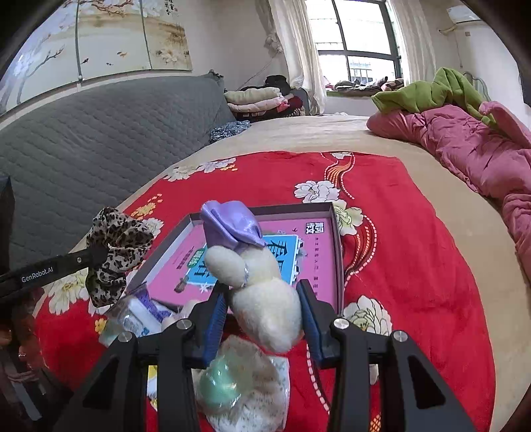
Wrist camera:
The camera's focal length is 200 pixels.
Is the lilac satin bow at (229,224) less than 0.018 metres wide? Reply YES or NO.
NO.
Could you work out how the lilac satin bow at (229,224) must move to reach the cream plush toy at (264,305), in terms of the camera's left/right, up/down and forward/back?
Right by 0.019 metres, down by 0.039 metres and back by 0.018 metres.
